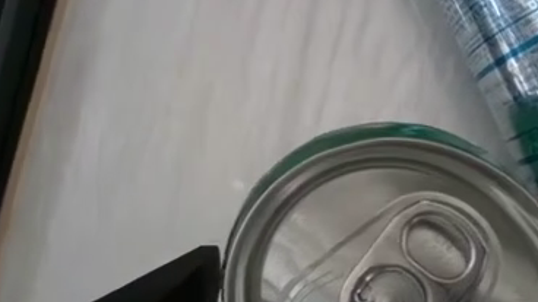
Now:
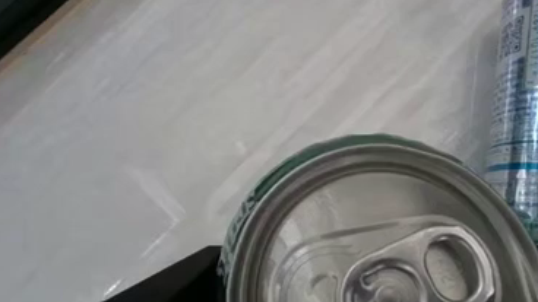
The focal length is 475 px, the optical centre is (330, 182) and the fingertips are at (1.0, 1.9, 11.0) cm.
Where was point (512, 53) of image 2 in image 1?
out of view
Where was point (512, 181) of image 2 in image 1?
[507, 76]
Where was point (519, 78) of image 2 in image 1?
out of view
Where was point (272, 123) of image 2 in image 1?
[254, 147]
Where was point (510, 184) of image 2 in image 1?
[507, 79]
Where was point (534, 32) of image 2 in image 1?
out of view
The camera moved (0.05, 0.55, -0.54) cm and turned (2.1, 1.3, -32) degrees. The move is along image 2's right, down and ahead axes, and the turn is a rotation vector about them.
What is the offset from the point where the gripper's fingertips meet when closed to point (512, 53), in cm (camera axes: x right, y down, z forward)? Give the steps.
Same point in image 1: out of view, so can't triangulate
Depth by eye ≈ 17.3 cm
Right of the camera = (x − centre x) × depth / focal length = (512 − 330) × 17.3 / 475 = 6.6 cm
Down from the camera = (y − centre y) × depth / focal length = (53 − 182) × 17.3 / 475 = -4.7 cm
Offset = (right, down, depth) − fingertips = (6.6, -4.7, 17.3) − (1.0, 1.9, 11.0) = (5.6, -6.6, 6.3) cm
Between the fingers? no
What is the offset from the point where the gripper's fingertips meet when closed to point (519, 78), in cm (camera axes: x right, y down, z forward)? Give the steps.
Same point in image 1: out of view, so can't triangulate
Depth by eye ≈ 16.8 cm
Right of the camera = (x − centre x) × depth / focal length = (519 − 330) × 16.8 / 475 = 6.7 cm
Down from the camera = (y − centre y) × depth / focal length = (78 − 182) × 16.8 / 475 = -3.7 cm
Offset = (right, down, depth) − fingertips = (6.7, -3.7, 16.8) − (1.0, 1.9, 11.0) = (5.7, -5.6, 5.8) cm
Between the fingers? no
